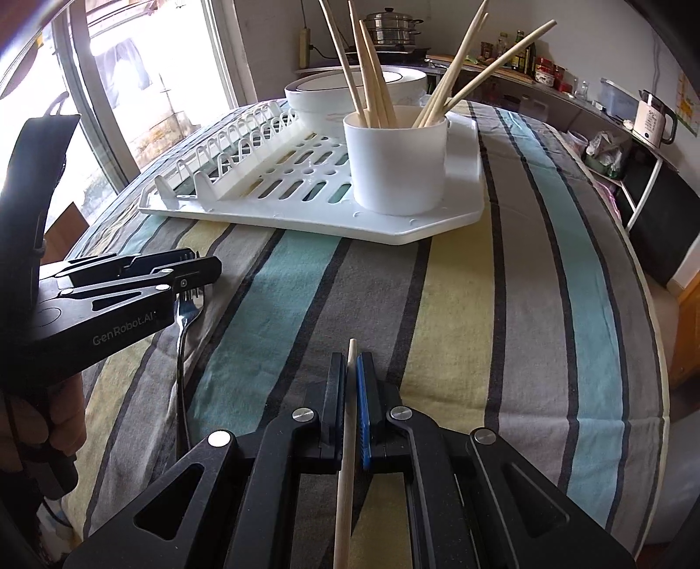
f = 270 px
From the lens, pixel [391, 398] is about 3.5 inches away.
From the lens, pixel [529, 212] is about 7.2 inches away.
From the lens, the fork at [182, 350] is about 5.6 inches away.
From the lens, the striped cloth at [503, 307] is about 5.4 inches away.
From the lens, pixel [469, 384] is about 4.6 inches away.
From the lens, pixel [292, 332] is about 5.6 inches away.
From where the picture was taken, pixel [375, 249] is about 6.7 inches away.
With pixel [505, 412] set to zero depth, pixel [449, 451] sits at -1.5 inches.
